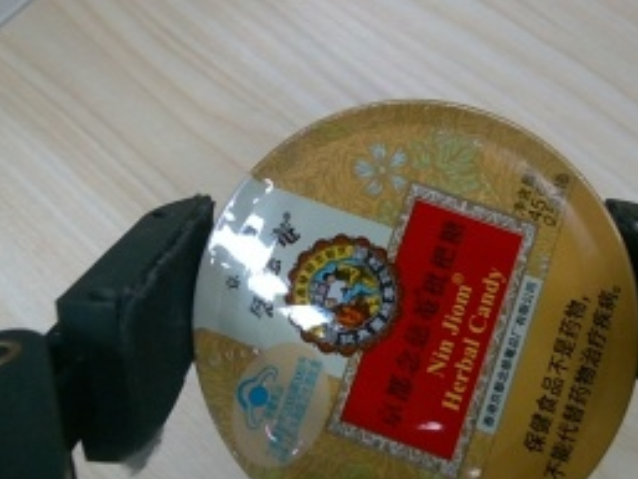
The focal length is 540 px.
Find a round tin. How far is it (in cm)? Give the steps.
Pixel: (415, 301)
Edge pixels: (197, 297), (634, 297)
Size in pixels = 634 - 197 = 437 px
Actual size ~ 6.0 cm
Depth = focal length * actual size / size in pixels = 540 * 6.0 / 437 = 7.4 cm
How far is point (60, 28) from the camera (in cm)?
20.8
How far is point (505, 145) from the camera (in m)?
0.076
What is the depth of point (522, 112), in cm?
20.0
